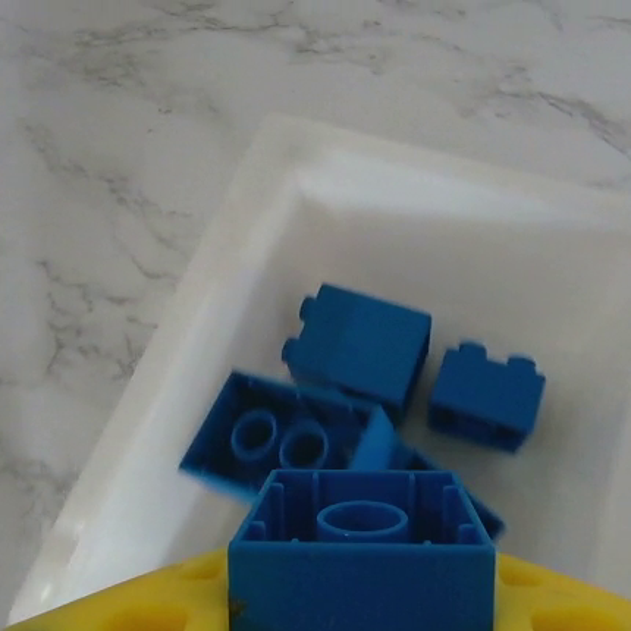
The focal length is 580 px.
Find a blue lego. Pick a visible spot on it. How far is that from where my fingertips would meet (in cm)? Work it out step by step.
Where the fingertips would meet: at (361, 579), depth: about 9.3 cm
Blue lego: at (363, 571), depth: about 6.8 cm
Forward = object depth - fingertip depth = 6.8 - 9.3 = -2.5 cm
Right of the fingertips: about 0.0 cm
Down from the fingertips: about -1.1 cm
Distance = sqrt(forward^2 + right^2 + down^2) = sqrt((-2.5)^2 + 0.0^2 + (-1.1)^2) = 2.7 cm
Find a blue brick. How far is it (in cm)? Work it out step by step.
Location: (483, 399)
Edge pixels: (436, 381), (538, 410)
Apparent size = sqrt((538 - 436)^2 + (410 - 381)^2) = 106 px
True size: about 3.1 cm
Depth = focal length * true size / apparent size = 580 * 3.1 / 106 = 17.0 cm
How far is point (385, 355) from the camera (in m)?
0.18
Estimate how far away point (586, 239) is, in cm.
14.6
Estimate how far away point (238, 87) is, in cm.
27.0
